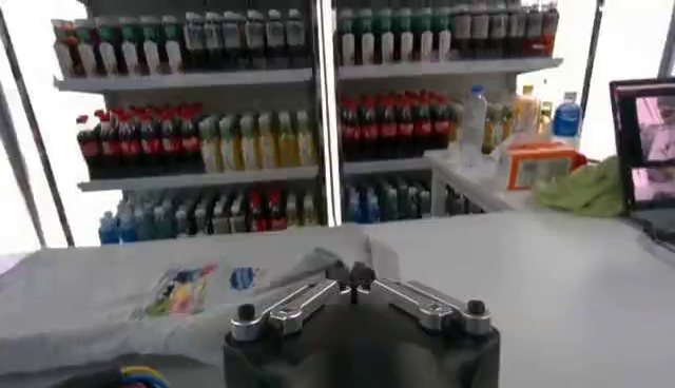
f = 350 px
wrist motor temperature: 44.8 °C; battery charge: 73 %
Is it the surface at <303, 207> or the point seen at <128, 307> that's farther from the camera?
the surface at <303, 207>
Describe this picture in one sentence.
A robot gripper is held over a white table with a crumpled plastic bag, a green cloth and a laptop on it, in front of shelves filled with rows of drink bottles.
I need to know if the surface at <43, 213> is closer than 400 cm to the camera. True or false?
true
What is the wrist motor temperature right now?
The wrist motor temperature is 44.8 °C.
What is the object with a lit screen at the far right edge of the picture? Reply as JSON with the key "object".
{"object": "laptop"}
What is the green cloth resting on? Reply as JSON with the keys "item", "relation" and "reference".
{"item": "green cloth", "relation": "on", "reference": "white table"}
